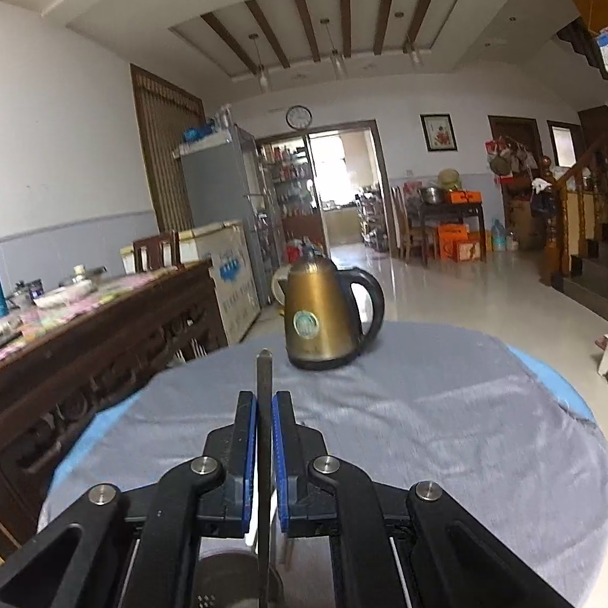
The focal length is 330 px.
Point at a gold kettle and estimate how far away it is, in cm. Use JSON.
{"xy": [324, 333], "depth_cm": 61.2}
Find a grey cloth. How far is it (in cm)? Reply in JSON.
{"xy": [440, 404], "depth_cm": 44.1}
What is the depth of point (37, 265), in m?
1.430
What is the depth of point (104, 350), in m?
0.629
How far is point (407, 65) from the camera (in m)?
3.090
